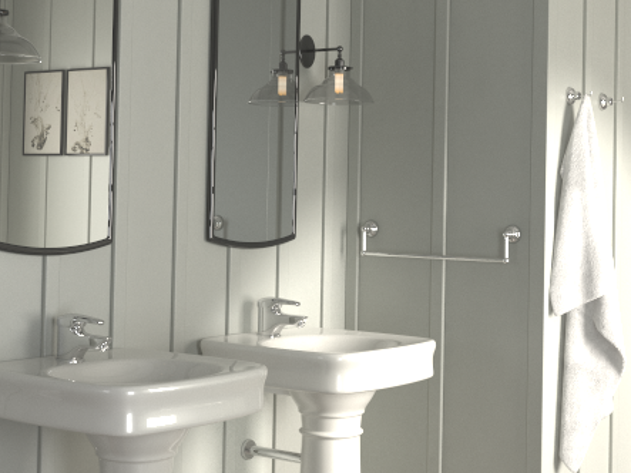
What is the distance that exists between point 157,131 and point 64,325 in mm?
664

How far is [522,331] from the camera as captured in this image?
3.99 m

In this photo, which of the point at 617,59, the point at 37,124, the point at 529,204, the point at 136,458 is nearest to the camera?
the point at 136,458

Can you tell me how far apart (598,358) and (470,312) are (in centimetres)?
43

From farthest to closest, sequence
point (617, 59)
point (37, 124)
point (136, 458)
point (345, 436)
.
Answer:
1. point (617, 59)
2. point (345, 436)
3. point (37, 124)
4. point (136, 458)

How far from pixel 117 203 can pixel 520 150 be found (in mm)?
1308

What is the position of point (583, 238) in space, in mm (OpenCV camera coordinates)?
(848, 6, 3969)

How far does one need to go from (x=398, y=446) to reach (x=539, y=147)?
3.69 feet

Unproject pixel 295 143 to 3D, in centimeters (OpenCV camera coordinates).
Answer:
(-6, -30, 409)

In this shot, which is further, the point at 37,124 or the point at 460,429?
the point at 460,429

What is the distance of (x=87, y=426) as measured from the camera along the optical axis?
9.35ft

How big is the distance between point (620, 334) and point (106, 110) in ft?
5.79

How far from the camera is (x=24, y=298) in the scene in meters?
3.25

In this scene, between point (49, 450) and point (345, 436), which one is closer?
point (49, 450)

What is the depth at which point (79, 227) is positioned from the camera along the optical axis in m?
3.36

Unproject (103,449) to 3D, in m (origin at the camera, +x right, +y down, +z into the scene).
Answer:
(-0.51, 0.51, 3.06)

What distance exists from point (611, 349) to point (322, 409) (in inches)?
39.9

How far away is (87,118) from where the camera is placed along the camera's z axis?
3370mm

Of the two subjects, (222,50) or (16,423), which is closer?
(16,423)

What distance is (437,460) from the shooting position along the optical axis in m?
4.17

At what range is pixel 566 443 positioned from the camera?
4011 mm

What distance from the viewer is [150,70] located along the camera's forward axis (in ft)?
11.7

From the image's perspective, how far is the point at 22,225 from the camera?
3210 mm
